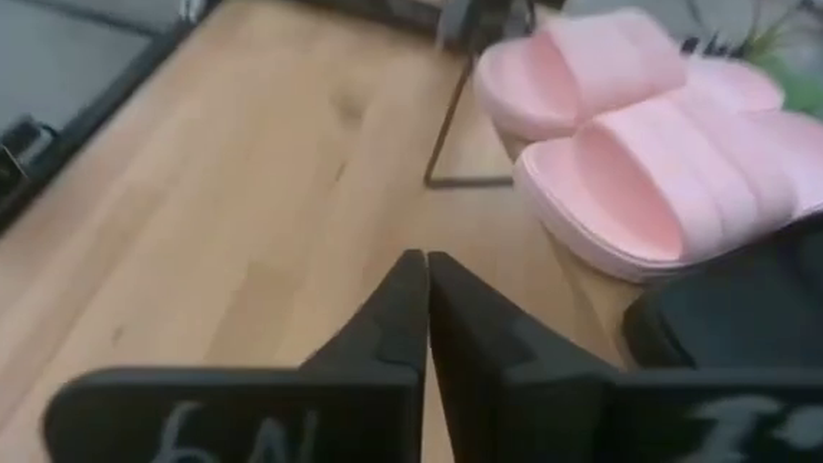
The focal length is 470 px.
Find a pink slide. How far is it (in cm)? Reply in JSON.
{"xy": [675, 180], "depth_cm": 22.2}
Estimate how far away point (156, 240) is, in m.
0.37
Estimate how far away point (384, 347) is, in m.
0.06
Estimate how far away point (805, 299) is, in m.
0.22
